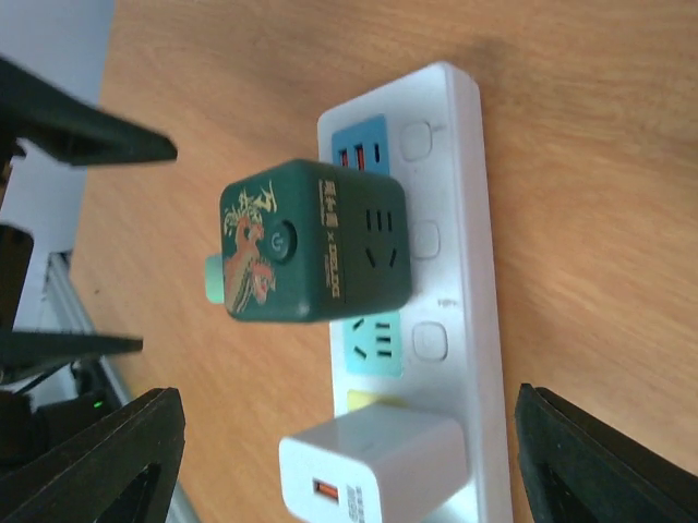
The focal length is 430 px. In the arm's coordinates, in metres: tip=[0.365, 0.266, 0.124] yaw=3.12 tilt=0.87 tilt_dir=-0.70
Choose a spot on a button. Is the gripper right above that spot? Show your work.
Button: at (430, 340)
Spot straight below the gripper: (532, 350)
Offset right in the image ≈ -0.029 m
Offset up in the image ≈ 0.004 m
Image right, in the arm's axes = (cos(yaw), sin(yaw)) = (cos(3.12), sin(3.12)) = (-1.000, 0.022)
Image up, in the arm's axes = (-sin(yaw), cos(yaw)) = (-0.022, -1.000)
Move = offset right · image right + offset up · image up = -0.029 · (-1.000, 0.022) + 0.004 · (-0.022, -1.000) = (0.029, -0.005) m
Target = tip + move = (0.365, 0.266) + (0.029, -0.005) = (0.394, 0.261) m
Distance to move = √(0.029² + (-0.005)²) = 0.029 m
Lined up (within 0.02 m)? 0.029 ≥ 0.02, so no
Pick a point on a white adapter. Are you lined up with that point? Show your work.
White adapter: at (382, 463)
Spot straight below the gripper: (532, 350)
Offset right in the image ≈ -0.018 m
Offset up in the image ≈ -0.028 m
Image right, in the arm's axes = (cos(yaw), sin(yaw)) = (cos(3.12), sin(3.12)) = (-1.000, 0.022)
Image up, in the arm's axes = (-sin(yaw), cos(yaw)) = (-0.022, -1.000)
Move = offset right · image right + offset up · image up = -0.018 · (-1.000, 0.022) + (-0.028) · (-0.022, -1.000) = (0.019, 0.028) m
Target = tip + move = (0.365, 0.266) + (0.019, 0.028) = (0.384, 0.294) m
Distance to move = √(0.019² + 0.028²) = 0.034 m
Lined up (within 0.02 m)? 0.034 ≥ 0.02, so no
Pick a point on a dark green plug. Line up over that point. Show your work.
Dark green plug: at (316, 240)
Spot straight below the gripper: (532, 350)
Offset right in the image ≈ -0.037 m
Offset up in the image ≈ 0.041 m
Image right, in the arm's axes = (cos(yaw), sin(yaw)) = (cos(3.12), sin(3.12)) = (-1.000, 0.022)
Image up, in the arm's axes = (-sin(yaw), cos(yaw)) = (-0.022, -1.000)
Move = offset right · image right + offset up · image up = -0.037 · (-1.000, 0.022) + 0.041 · (-0.022, -1.000) = (0.036, -0.042) m
Target = tip + move = (0.365, 0.266) + (0.036, -0.042) = (0.401, 0.224) m
Distance to move = √(0.036² + (-0.042)²) = 0.055 m
Lined up before moving (within 0.02 m)? 0.055 ≥ 0.02, so no
